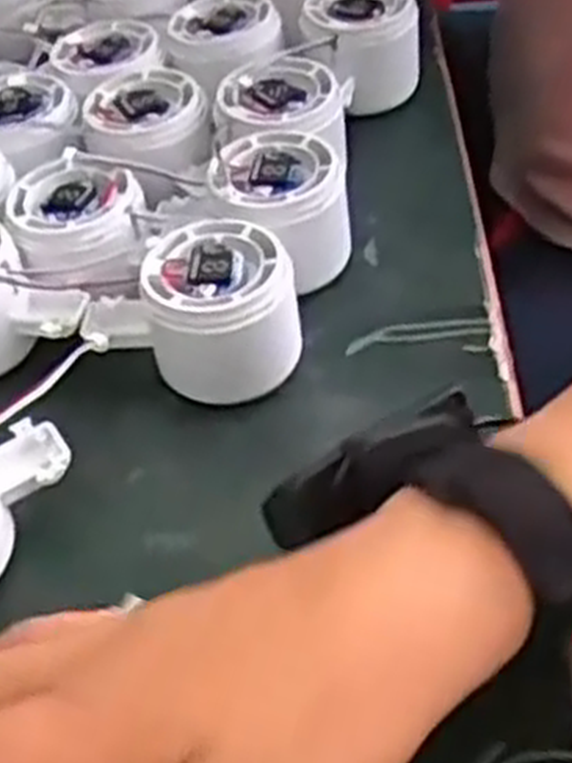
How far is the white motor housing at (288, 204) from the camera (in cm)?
47.9
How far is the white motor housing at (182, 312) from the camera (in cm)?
43.8
